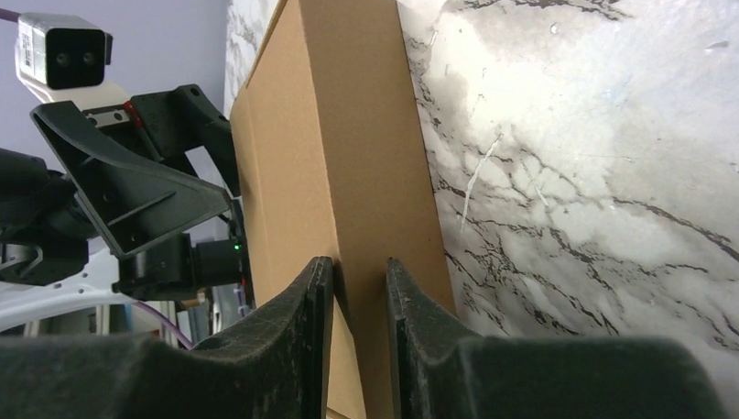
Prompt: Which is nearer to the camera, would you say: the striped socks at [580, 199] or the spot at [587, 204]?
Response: I don't see any striped socks in this image.

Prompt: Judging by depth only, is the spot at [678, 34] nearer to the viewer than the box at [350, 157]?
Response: Yes.

